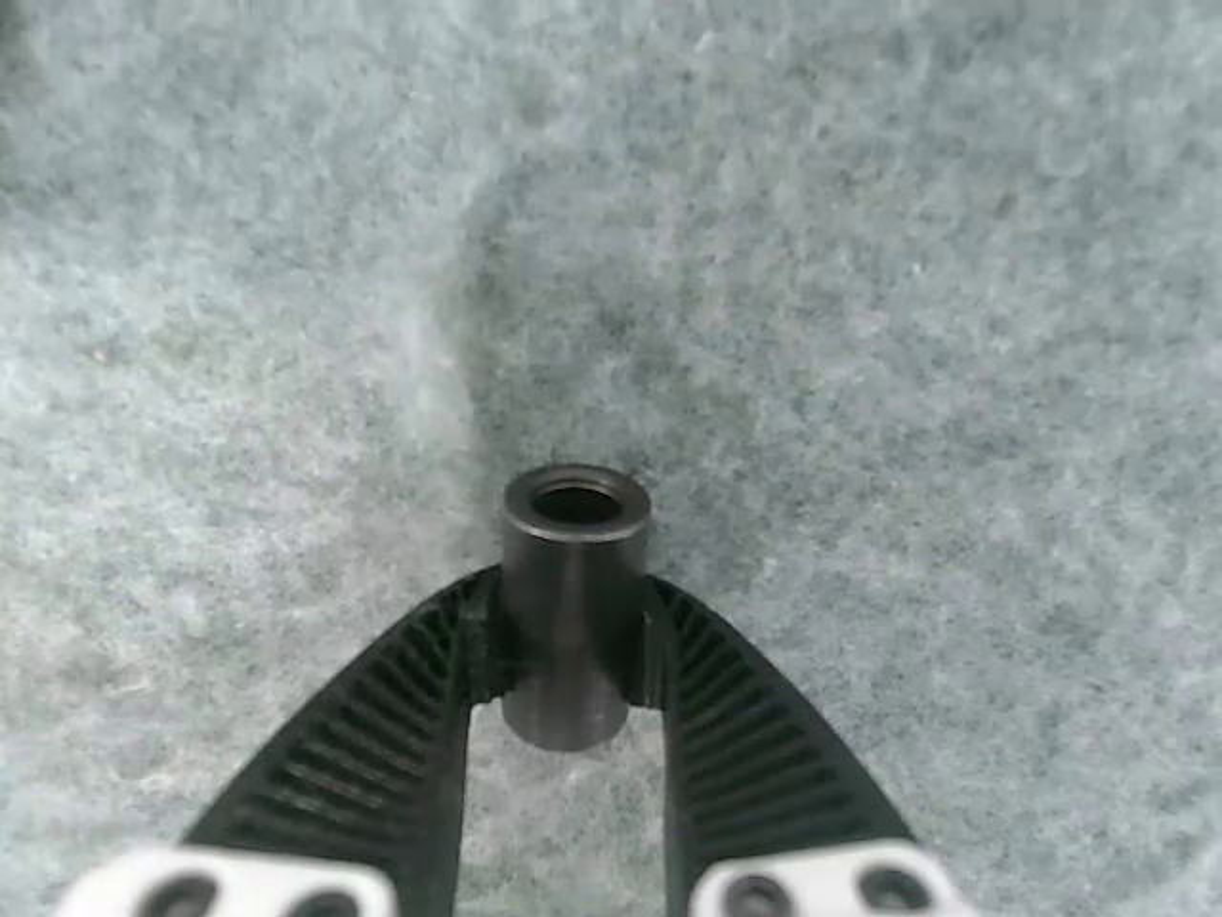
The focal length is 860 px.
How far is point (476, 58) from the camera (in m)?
0.113
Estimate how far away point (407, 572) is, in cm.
13.2
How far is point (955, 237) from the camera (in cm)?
11.8
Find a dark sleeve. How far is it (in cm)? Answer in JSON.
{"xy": [573, 574], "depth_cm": 10.6}
